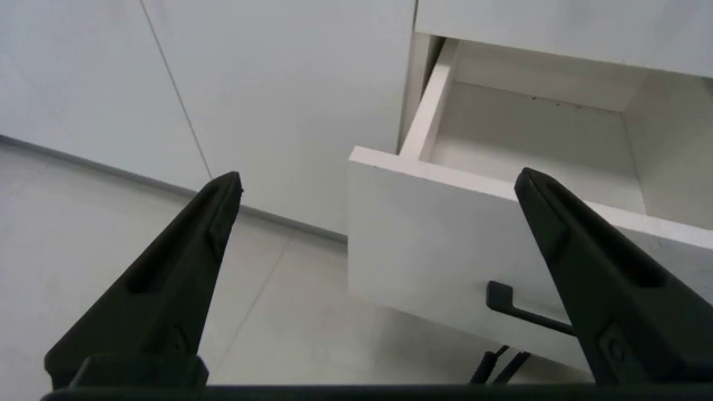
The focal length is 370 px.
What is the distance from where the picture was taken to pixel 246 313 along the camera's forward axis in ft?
2.315

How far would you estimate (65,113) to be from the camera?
0.742 meters

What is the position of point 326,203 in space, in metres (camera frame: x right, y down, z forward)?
(-0.047, -0.002, 0.668)

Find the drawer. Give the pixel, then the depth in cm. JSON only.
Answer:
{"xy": [447, 233], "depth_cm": 29.3}

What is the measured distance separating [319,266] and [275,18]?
478 mm

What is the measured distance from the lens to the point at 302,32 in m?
0.455

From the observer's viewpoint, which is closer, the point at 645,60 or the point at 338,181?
the point at 645,60

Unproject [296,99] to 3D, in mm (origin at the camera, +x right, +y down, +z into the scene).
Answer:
(-81, -153, 529)

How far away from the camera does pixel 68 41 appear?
59.9cm

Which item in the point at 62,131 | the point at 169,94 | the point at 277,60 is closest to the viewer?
the point at 277,60

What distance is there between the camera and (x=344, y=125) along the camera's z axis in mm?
534

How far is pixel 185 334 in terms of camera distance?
3.39 inches

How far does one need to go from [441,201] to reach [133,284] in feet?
0.729

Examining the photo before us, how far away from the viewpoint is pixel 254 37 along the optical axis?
481 millimetres

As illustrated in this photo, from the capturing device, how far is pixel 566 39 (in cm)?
36.9

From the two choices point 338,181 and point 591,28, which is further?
point 338,181

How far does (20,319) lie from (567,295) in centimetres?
95.7

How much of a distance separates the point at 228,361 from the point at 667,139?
29.38 inches
